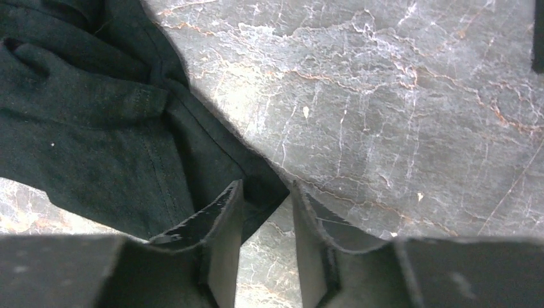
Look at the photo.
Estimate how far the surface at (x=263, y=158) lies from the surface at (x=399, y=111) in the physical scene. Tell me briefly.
Going straight from the surface at (x=399, y=111) to the surface at (x=263, y=158) covers 3 in.

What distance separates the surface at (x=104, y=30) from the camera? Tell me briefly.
In camera coordinates, the surface at (x=104, y=30) has a depth of 6 in.

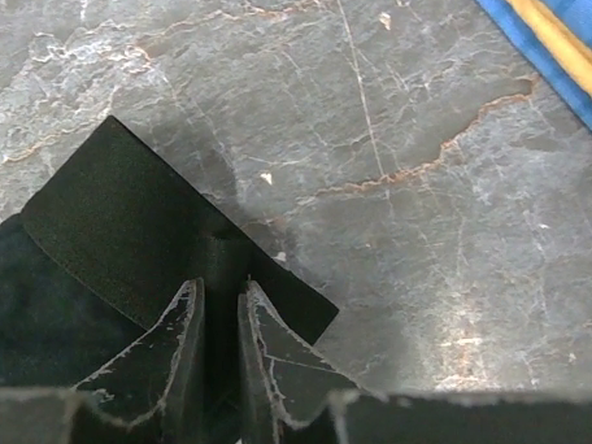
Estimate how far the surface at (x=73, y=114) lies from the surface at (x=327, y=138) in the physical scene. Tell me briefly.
Going straight from the surface at (x=327, y=138) to the surface at (x=73, y=114) covers 3 in.

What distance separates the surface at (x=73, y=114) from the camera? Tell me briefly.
In camera coordinates, the surface at (x=73, y=114) has a depth of 7 in.

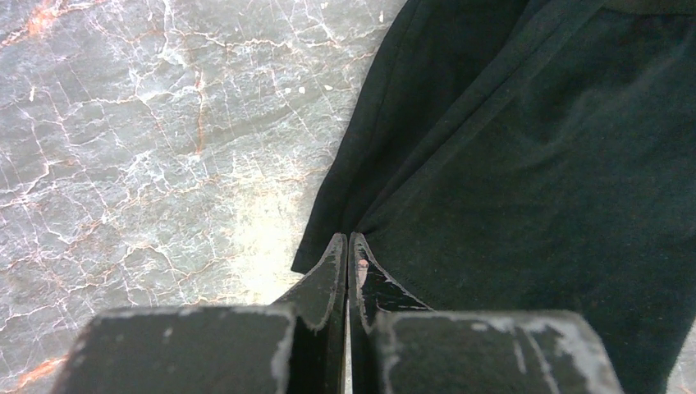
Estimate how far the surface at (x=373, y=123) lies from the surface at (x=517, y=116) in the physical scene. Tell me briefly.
Going straight from the surface at (x=517, y=116) to the surface at (x=373, y=123) covers 3 in.

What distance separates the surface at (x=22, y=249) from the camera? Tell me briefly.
In camera coordinates, the surface at (x=22, y=249) has a depth of 7 in.

